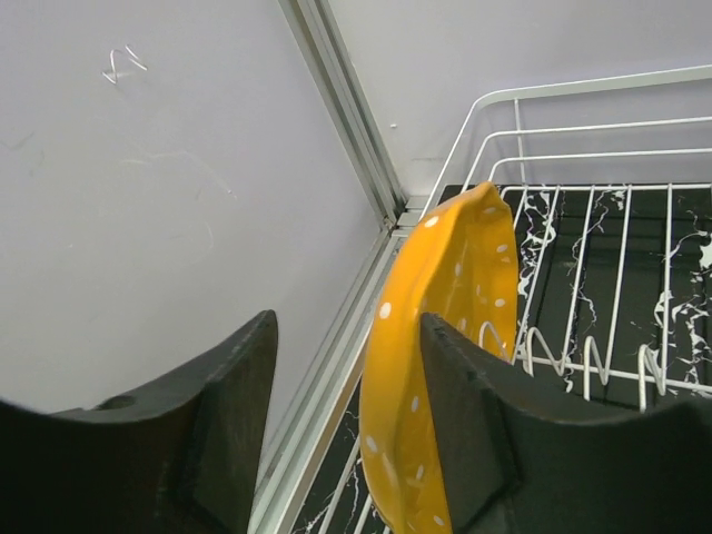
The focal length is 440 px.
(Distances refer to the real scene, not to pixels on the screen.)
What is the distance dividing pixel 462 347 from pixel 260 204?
0.307 metres

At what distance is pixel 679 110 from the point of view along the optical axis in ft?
1.119

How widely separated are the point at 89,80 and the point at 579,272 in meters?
0.384

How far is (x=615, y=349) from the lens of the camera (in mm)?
318

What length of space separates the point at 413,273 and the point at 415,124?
329mm

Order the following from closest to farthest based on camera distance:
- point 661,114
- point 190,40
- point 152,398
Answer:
point 152,398
point 190,40
point 661,114

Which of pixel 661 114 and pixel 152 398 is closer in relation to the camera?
pixel 152 398

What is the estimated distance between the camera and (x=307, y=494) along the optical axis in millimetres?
332

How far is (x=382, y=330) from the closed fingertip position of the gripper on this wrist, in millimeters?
23

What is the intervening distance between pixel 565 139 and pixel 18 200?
1.374 feet

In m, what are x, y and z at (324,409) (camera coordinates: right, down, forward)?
(-0.031, 0.129, 0.402)

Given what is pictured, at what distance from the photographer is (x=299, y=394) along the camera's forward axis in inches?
17.17

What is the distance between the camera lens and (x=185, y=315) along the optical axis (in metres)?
0.330

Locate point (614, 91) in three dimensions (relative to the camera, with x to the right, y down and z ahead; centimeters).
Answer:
(21.0, -14.6, 35.0)

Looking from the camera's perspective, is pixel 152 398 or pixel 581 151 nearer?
pixel 152 398

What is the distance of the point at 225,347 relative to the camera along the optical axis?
4.26 inches

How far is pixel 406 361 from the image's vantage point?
15.9 cm

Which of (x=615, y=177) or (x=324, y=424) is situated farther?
(x=615, y=177)

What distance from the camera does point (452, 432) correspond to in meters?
0.109

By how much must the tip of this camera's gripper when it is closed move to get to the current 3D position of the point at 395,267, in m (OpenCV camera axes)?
(0.018, -0.021, 0.034)

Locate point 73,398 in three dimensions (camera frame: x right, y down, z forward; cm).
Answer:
(-17.6, 7.9, 26.7)

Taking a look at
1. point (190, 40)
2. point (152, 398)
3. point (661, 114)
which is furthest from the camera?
point (661, 114)

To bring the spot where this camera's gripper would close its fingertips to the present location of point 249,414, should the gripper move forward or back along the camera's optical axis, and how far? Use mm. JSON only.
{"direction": "back", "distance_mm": 40}

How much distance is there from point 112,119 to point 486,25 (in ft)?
0.962

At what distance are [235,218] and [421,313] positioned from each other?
0.241 m

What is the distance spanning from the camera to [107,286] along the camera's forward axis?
27.7 cm

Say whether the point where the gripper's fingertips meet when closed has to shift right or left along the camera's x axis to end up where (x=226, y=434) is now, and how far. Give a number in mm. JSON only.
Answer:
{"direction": "left", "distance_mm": 25}
